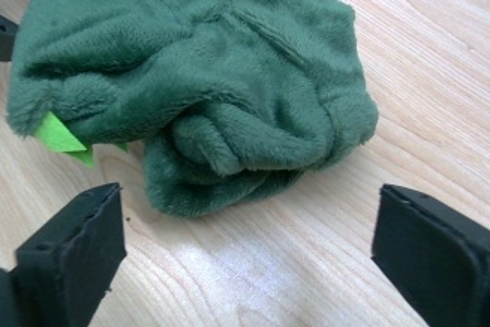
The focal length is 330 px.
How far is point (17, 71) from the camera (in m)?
0.11
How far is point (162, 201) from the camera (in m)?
0.12
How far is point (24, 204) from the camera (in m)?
0.15
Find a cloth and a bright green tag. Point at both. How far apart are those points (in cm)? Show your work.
Cloth: at (203, 96), depth ≈ 10.5 cm
Bright green tag: at (62, 137), depth ≈ 11.3 cm
Gap across the image ≈ 5.1 cm
Depth gap = 11.3 - 10.5 = 0.8 cm
Total distance = √(gap across the image² + depth gap²) = √(5.1² + 0.8²) = 5.2 cm
